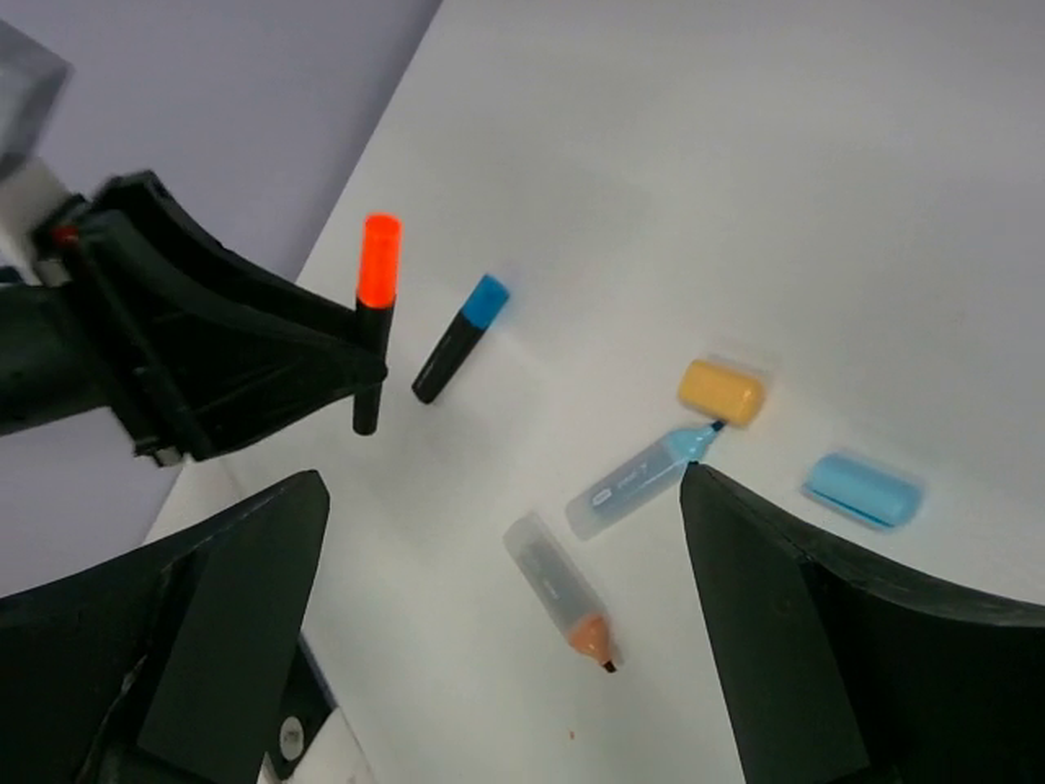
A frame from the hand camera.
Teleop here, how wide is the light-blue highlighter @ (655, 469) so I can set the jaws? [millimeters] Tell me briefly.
The light-blue highlighter @ (655, 469) measures 24 millimeters across.
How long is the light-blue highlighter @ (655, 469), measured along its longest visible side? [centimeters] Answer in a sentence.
The overall length of the light-blue highlighter @ (655, 469) works out to 10.6 centimeters.
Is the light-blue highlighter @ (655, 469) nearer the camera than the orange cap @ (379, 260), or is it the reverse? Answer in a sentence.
Of the light-blue highlighter @ (655, 469) and the orange cap @ (379, 260), the lower depth value goes to the orange cap.
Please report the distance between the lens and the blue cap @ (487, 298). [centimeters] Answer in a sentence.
Relative to the camera, the blue cap @ (487, 298) sits at a depth of 45.7 centimeters.
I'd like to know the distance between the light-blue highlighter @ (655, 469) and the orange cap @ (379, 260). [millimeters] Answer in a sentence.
The actual distance between the light-blue highlighter @ (655, 469) and the orange cap @ (379, 260) is close to 177 millimeters.
